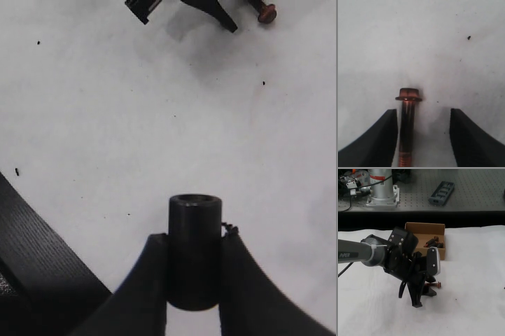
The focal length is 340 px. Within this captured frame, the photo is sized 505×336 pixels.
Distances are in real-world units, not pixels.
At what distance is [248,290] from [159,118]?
0.281 m

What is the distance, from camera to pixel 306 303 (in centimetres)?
31.8

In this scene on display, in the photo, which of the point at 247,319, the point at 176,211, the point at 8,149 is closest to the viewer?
the point at 247,319

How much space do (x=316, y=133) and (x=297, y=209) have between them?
7.7 centimetres

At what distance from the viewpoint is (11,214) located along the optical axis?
14.07 inches

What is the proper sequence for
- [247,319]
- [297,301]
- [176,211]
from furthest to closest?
1. [297,301]
2. [176,211]
3. [247,319]

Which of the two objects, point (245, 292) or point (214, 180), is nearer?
point (245, 292)

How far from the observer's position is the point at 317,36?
0.336 meters

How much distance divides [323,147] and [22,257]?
31.3 cm

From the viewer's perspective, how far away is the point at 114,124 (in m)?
0.354

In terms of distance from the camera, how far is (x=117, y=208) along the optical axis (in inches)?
13.64

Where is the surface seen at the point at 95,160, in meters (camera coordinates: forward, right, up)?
(0.353, -0.073, 0.008)

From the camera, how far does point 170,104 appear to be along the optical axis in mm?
349

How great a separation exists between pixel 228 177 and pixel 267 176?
0.038 m

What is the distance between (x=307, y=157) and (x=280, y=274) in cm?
11.4

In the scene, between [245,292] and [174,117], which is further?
[174,117]

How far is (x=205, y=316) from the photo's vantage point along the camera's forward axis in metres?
0.327

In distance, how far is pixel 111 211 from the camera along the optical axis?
34.7 cm

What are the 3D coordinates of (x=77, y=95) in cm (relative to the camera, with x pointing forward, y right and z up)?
(36.1, -9.3, 7.5)

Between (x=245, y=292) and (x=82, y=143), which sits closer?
(x=245, y=292)

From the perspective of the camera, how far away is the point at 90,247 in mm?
346

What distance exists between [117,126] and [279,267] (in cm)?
20.9

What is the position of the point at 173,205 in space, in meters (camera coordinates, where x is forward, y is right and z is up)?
(0.110, 0.002, -0.012)
